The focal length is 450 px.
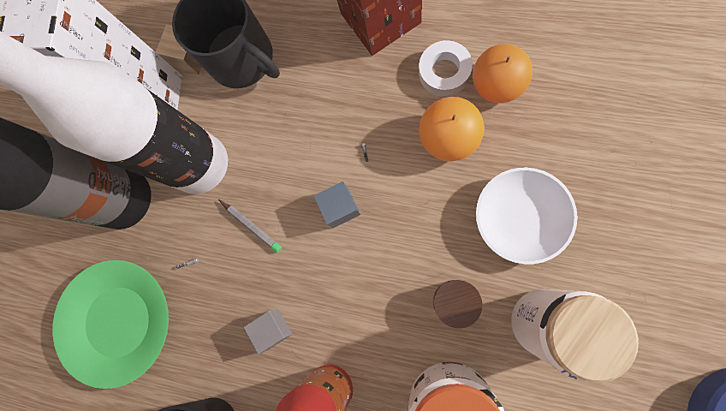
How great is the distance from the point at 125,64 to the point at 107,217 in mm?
165

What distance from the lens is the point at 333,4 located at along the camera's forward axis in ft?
1.837

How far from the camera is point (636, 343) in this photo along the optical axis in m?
0.331

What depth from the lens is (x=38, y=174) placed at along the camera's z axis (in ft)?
1.268

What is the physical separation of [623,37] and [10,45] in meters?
0.570

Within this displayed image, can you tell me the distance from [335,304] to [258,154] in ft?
0.652

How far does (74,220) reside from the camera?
467 mm

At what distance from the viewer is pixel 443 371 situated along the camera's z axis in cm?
42.6

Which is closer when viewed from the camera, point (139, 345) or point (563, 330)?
point (563, 330)

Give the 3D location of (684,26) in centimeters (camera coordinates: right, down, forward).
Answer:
(35.9, -19.9, 50.3)

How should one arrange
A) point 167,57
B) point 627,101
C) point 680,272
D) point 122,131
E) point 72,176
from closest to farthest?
point 122,131 < point 72,176 < point 680,272 < point 627,101 < point 167,57

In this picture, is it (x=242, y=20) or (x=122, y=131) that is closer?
(x=122, y=131)

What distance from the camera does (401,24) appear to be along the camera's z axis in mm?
518

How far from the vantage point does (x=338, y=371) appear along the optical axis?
0.470 metres

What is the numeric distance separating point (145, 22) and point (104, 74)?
29.0cm

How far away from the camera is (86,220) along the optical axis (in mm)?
477

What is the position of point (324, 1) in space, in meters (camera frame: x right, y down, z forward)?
(-0.048, -0.255, 0.562)

